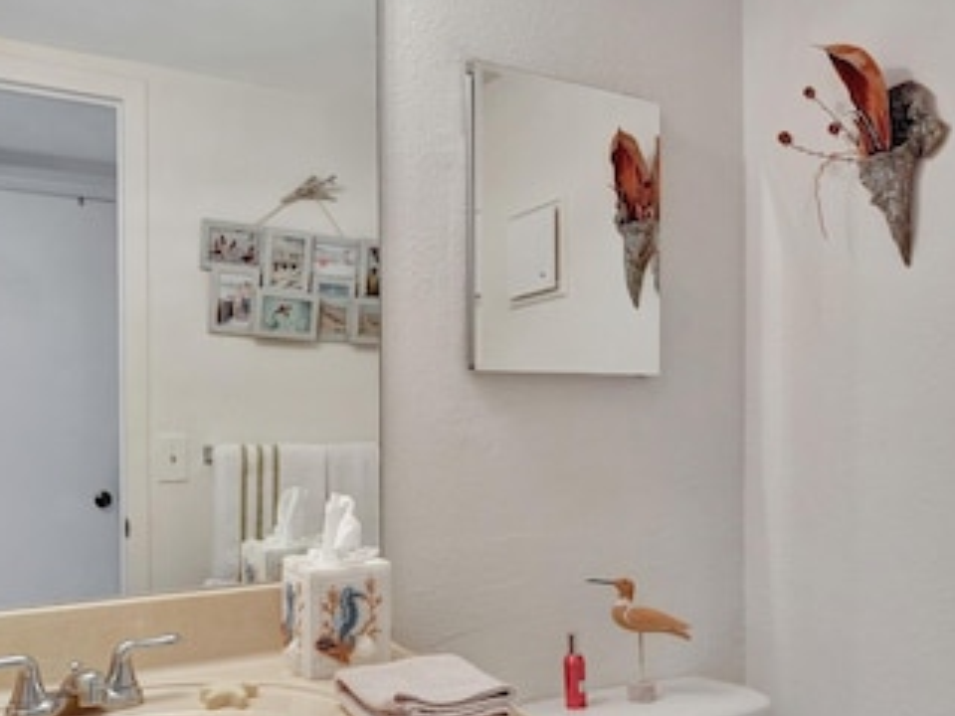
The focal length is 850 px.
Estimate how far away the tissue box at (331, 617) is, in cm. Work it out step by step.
Edge pixels: (315, 555), (315, 680)
Actual span ≈ 16.9 cm
Span in the image = 680 − 555 = 125 px
Depth = focal length × actual span ÷ span in the image = 850 × 16.9 ÷ 125 = 114.9 cm
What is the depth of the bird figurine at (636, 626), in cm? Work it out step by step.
Edge pixels: (607, 577), (652, 701)
Actual span ≈ 22.4 cm
Span in the image = √((652 − 607)² + (701 − 577)²) = 132 px
Depth = focal length × actual span ÷ span in the image = 850 × 22.4 ÷ 132 = 144.2 cm
